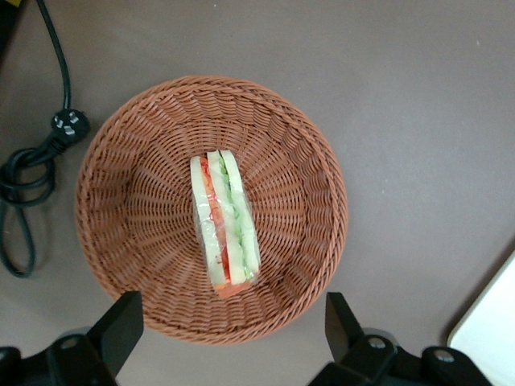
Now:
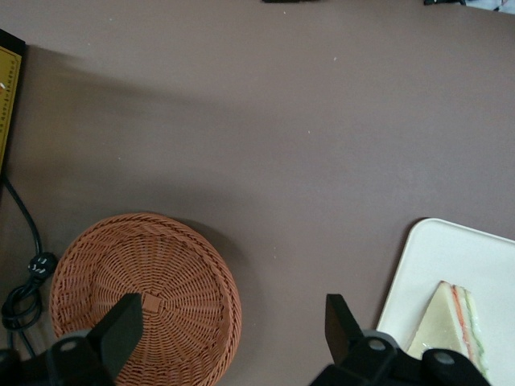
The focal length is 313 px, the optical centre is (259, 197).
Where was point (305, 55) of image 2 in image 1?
out of view
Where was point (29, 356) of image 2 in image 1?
[23, 244]
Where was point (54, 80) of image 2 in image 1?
out of view
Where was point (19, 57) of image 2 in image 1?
out of view
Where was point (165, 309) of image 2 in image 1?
hidden
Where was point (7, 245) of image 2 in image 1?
[19, 87]
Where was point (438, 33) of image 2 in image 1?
out of view
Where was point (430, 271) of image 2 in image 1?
out of view
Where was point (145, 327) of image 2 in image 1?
[193, 241]
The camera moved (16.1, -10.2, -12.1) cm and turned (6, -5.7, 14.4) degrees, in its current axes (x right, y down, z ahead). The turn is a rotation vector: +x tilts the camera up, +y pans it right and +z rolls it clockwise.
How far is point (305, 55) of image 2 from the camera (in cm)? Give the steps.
In image 1: out of view, so can't triangulate
Depth: about 46.1 cm
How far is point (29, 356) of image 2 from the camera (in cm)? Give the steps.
In image 1: (23, 244)
Lens distortion: small
Corrected for the turn = (23, 244) rotated by (-6, 5.7, -14.4) degrees = (84, 326)
Parallax in x = 84 - 29 = 55 px
Pixels from centre = 84 - 259 = -175 px
Depth = (focal length * move right - pixels from centre * move ahead) / parallax = (313 * 16.1 - (-175) * (-12.1)) / 55 = (5039.3 - 2117.5) / 55 = 2921.8 / 55 = 53.1 cm
